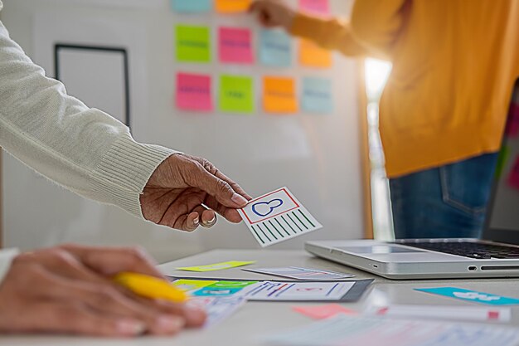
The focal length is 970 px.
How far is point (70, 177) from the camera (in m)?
1.315
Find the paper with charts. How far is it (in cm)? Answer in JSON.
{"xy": [277, 217], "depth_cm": 123.7}
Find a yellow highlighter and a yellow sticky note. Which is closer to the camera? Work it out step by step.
Yellow highlighter: at (150, 287), depth ≈ 88.8 cm
Yellow sticky note: at (216, 266), depth ≈ 137.9 cm
Compare the depths: 88.8 < 137.9
Closer to the camera: yellow highlighter
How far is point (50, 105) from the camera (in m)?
1.290
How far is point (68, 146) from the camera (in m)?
1.295
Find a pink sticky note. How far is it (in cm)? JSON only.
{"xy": [323, 311], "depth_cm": 97.4}
